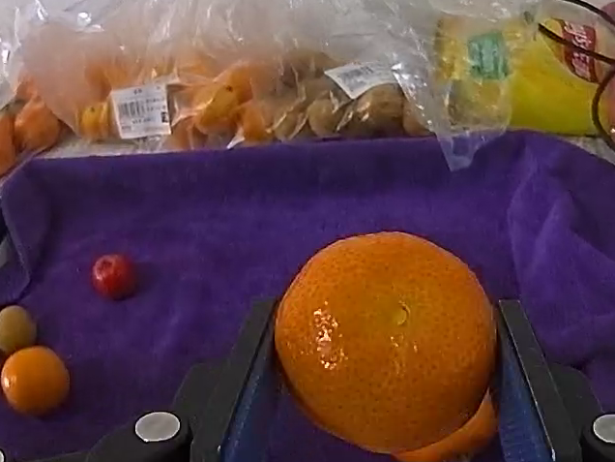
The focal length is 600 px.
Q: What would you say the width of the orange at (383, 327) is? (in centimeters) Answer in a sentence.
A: The span of the orange at (383, 327) from edge to edge is 3.9 cm.
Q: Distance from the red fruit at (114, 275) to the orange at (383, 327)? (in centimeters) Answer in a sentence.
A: The orange at (383, 327) and the red fruit at (114, 275) are 23.7 cm apart.
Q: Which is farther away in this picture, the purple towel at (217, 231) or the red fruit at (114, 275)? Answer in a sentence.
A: Out of the purple towel at (217, 231) and the red fruit at (114, 275), the one further from the camera is the purple towel.
